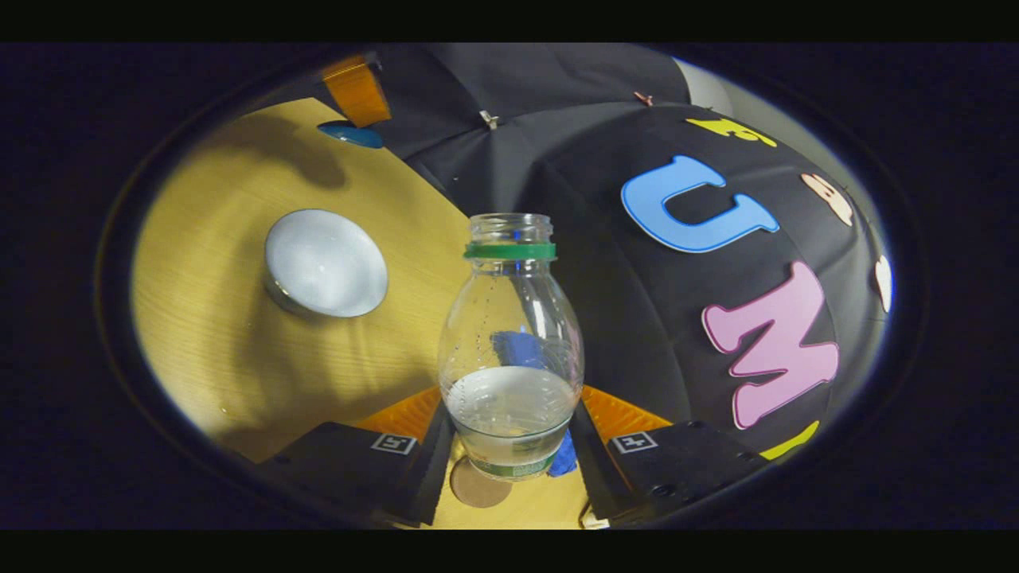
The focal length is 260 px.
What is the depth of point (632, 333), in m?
0.533
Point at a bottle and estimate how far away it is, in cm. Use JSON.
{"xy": [511, 344], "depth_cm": 9.3}
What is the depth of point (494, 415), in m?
0.097
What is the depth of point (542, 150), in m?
0.612
